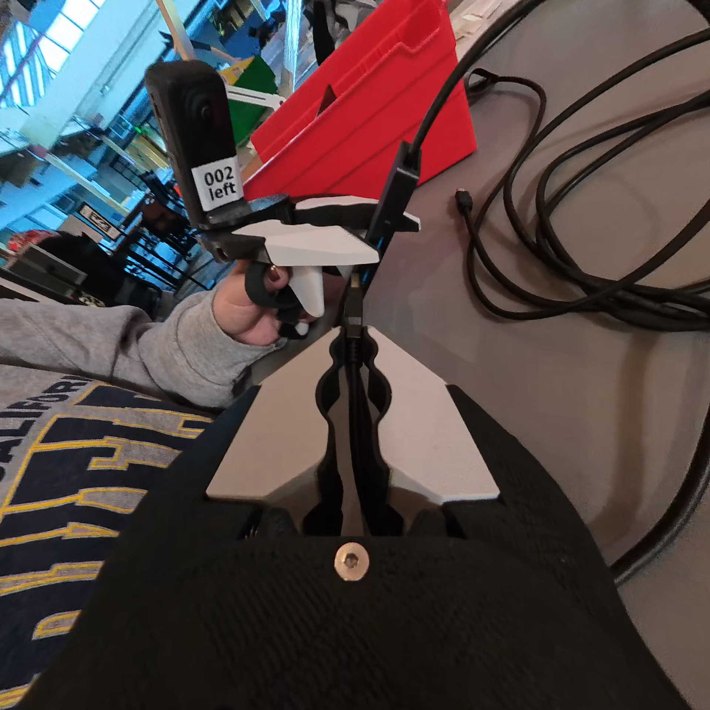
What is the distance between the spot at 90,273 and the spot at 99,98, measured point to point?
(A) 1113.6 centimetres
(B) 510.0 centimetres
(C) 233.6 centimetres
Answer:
B
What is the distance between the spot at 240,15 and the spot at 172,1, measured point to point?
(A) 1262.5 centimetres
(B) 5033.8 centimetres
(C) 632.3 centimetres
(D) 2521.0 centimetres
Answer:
C
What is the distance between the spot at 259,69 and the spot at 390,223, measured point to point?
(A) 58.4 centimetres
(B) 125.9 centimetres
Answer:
B
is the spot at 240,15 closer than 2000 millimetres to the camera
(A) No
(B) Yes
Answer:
A
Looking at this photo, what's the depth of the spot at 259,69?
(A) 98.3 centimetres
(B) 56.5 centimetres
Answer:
A
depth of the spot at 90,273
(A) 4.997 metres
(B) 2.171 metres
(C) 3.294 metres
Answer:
B
